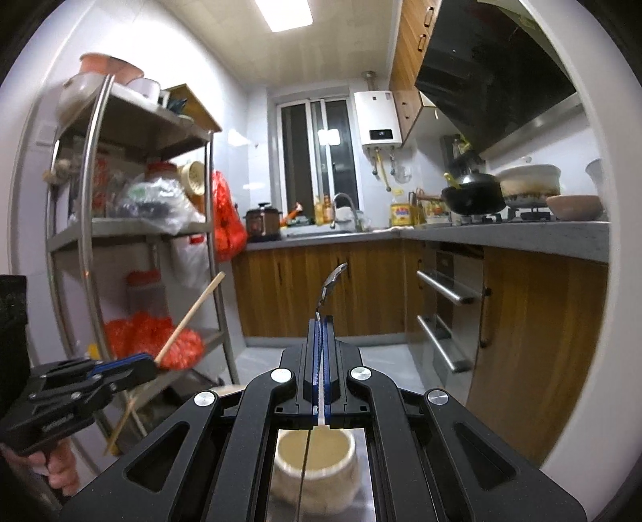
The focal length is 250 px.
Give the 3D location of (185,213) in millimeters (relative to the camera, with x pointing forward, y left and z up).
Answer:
(678, 424, 163)

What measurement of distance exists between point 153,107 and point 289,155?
1871 millimetres

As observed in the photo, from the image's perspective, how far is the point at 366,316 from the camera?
1.626m

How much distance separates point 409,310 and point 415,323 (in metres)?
0.174

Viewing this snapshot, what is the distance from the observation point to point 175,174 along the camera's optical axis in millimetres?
821

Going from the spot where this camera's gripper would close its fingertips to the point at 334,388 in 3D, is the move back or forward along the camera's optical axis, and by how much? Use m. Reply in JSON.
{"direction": "back", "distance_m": 0.051}

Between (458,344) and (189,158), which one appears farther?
(189,158)

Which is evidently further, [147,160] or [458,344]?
[147,160]

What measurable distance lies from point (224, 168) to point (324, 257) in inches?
39.83

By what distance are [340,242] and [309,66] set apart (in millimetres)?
1712

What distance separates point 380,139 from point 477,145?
36.19 inches

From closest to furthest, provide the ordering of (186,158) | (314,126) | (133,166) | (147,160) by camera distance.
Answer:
(133,166), (147,160), (186,158), (314,126)

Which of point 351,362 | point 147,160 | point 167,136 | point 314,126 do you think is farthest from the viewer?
point 314,126

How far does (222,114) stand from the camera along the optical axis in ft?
5.135

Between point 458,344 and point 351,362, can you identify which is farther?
point 458,344

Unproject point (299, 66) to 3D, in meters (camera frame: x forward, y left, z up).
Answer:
(1.730, 0.204, 1.828)

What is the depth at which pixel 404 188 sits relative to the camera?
1985 millimetres

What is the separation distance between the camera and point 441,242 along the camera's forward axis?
0.807m

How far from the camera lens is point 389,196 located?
2022mm

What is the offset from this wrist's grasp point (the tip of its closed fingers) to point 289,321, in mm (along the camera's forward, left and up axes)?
(1578, 228, -361)

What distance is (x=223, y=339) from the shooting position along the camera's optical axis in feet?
2.946

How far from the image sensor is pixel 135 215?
51.3cm

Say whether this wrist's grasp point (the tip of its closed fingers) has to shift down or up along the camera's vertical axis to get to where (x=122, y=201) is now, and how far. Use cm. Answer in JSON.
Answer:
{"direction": "up", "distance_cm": 21.3}

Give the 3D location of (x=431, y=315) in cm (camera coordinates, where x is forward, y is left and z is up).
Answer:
(97.6, -47.2, -21.6)

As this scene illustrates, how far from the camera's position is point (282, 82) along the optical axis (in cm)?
197.6

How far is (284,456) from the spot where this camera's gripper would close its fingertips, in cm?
17.2
